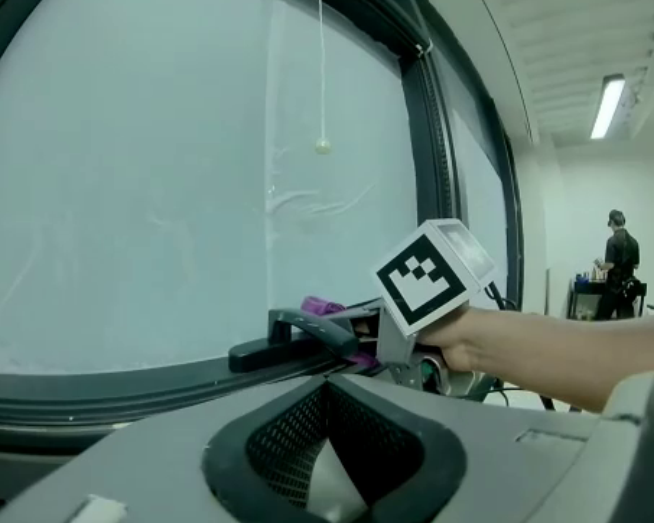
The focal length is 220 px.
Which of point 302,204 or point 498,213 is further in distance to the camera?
point 498,213

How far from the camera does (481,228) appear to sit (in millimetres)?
903

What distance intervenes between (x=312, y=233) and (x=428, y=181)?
1.147ft

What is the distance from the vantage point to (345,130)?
359mm

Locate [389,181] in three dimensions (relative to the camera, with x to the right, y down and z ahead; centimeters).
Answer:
(13.2, -16.9, 43.7)

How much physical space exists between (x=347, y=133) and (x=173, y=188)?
0.994 ft

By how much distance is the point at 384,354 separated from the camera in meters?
0.175

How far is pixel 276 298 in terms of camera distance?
0.279 metres

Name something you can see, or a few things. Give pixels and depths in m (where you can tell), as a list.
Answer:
- person [615,266]
- cloth [321,308]: 0.276 m

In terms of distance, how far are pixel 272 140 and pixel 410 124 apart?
1.385 feet

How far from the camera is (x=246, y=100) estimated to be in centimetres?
24.3

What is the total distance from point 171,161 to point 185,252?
0.339ft

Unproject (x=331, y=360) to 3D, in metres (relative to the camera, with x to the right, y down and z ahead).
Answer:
(0.006, 0.120, 0.251)

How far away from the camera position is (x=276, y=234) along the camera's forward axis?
0.278 metres

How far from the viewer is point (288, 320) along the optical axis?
0.200 metres

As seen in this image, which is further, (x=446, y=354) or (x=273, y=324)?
(x=273, y=324)

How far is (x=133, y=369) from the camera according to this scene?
168 millimetres

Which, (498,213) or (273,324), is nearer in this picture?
(273,324)
